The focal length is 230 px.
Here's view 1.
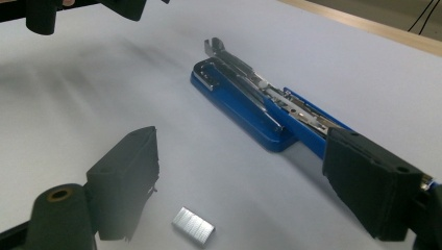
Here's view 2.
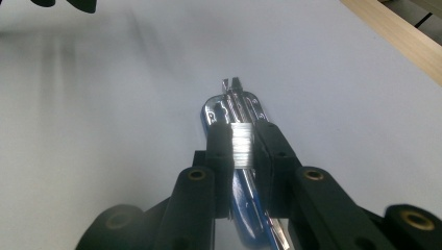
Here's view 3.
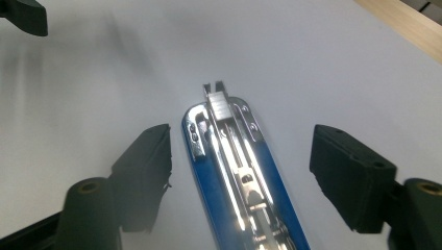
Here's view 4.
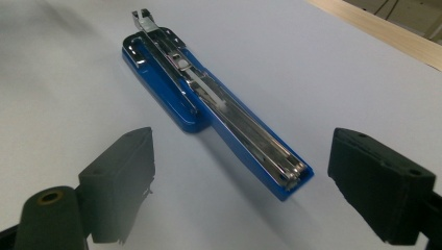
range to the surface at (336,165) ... 9.0 cm
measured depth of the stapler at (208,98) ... 16.2 cm
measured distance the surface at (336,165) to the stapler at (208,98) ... 9.7 cm
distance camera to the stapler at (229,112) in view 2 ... 19.3 cm
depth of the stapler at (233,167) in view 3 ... 13.7 cm
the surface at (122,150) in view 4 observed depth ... 7.7 cm
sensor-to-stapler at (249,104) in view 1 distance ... 19.5 cm
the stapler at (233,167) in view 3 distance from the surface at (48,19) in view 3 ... 31.8 cm
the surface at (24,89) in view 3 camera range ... 21.8 cm
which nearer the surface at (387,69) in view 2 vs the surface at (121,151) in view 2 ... The surface at (121,151) in view 2
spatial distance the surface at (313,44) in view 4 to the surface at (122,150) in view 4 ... 25.3 cm
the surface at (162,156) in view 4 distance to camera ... 16.9 cm
